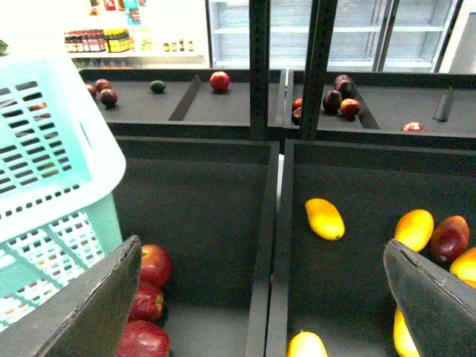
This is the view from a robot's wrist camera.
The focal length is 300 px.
Input: Farther one, the avocado or the basket?
1. the basket 2. the avocado
Output: 2
Input: Give me the width of the apple, please.
1. 51 millimeters 2. 98 millimeters
Output: 2
Input: The red-green mango and the apple: which one is nearer to the camera?
1. the red-green mango 2. the apple
Output: 1
